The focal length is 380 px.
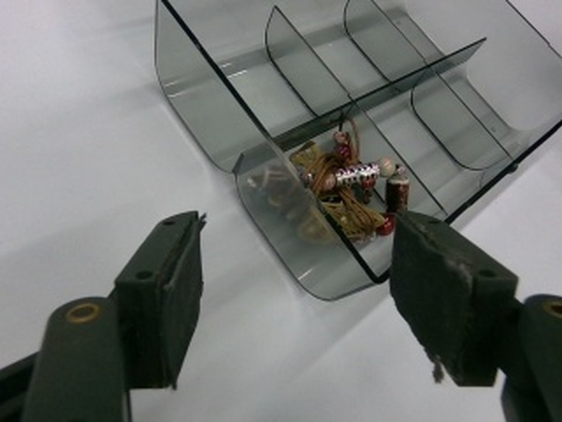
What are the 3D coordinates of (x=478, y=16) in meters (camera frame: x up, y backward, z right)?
(0.112, -0.223, 0.114)

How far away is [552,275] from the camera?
0.20 meters

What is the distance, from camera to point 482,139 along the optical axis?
0.636ft

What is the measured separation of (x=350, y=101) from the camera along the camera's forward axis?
0.17 meters

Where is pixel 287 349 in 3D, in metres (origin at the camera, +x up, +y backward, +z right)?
(-0.050, -0.139, 0.002)

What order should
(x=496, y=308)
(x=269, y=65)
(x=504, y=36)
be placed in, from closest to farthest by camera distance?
(x=496, y=308)
(x=269, y=65)
(x=504, y=36)

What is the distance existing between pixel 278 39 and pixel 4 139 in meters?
0.12

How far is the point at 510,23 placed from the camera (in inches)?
8.39

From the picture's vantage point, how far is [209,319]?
13.5 centimetres

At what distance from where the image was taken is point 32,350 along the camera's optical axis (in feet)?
0.37

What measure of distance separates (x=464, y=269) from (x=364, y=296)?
93 millimetres

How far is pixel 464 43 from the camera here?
236mm

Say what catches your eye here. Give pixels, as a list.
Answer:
- tangled corded bead bracelet (345, 187)

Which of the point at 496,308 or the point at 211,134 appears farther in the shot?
the point at 211,134

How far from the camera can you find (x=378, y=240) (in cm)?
16.9

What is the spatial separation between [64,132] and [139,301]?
0.363 ft

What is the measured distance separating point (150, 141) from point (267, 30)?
8.1 centimetres
